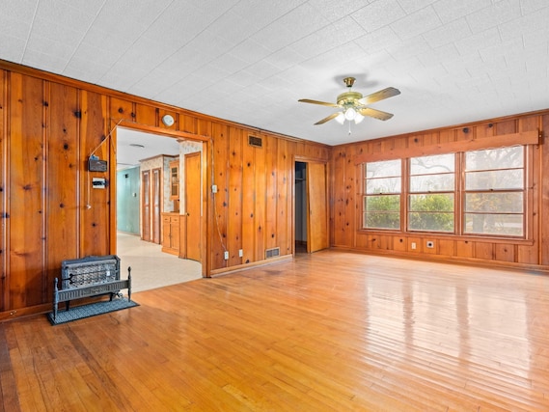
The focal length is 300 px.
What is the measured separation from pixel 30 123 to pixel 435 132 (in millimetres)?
6156

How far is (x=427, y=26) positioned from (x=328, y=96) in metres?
1.61

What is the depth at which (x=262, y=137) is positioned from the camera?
18.5ft

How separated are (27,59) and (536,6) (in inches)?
170

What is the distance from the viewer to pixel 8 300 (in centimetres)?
305

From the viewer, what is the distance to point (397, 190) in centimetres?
619

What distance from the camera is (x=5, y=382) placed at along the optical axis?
1.96m

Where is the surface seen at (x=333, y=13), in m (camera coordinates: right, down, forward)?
(0.44, -1.42, 2.17)

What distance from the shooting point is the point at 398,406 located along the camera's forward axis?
1.61m

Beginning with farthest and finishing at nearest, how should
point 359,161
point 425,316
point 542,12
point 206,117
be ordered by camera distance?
point 359,161
point 206,117
point 425,316
point 542,12

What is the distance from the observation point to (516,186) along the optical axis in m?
4.81

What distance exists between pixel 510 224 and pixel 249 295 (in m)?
4.57

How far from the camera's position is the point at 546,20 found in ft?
7.24

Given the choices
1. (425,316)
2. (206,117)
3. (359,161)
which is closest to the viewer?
(425,316)

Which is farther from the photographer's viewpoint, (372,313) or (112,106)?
(112,106)

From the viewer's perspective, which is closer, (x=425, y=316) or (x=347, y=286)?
(x=425, y=316)

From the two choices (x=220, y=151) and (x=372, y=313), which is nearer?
(x=372, y=313)

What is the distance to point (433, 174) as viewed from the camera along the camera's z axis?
5.70m

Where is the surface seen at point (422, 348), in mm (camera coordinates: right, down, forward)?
(1144, 1103, 2235)

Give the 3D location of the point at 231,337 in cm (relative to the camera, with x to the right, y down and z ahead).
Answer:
(-37, 112, 255)

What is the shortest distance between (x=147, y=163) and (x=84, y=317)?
22.5 feet

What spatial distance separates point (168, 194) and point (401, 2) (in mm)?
7015

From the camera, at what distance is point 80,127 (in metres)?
3.48
